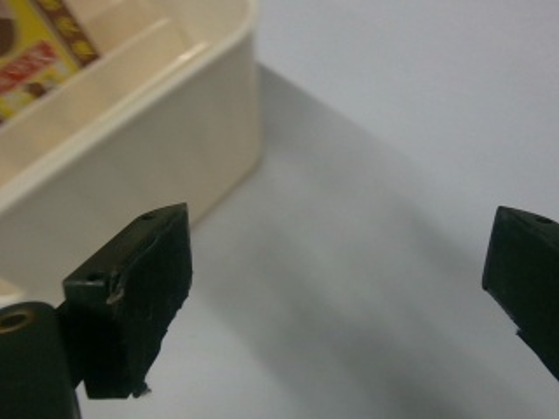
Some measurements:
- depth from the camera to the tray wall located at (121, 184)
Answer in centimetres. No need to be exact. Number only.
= 13
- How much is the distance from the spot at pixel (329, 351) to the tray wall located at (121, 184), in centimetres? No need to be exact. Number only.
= 11
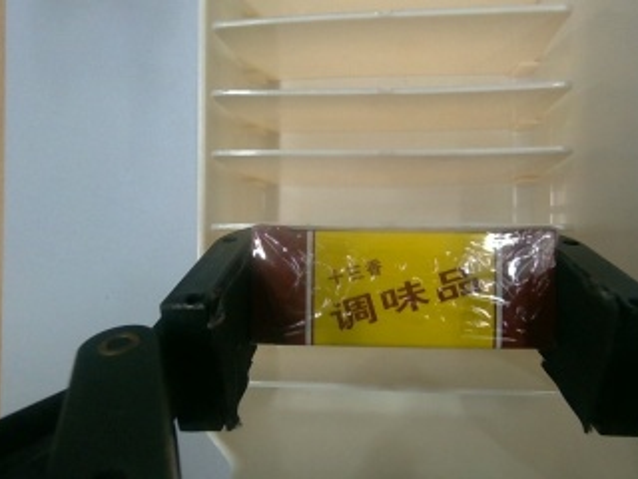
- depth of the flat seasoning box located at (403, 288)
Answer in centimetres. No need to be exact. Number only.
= 7
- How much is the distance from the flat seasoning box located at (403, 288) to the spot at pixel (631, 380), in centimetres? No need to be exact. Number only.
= 4
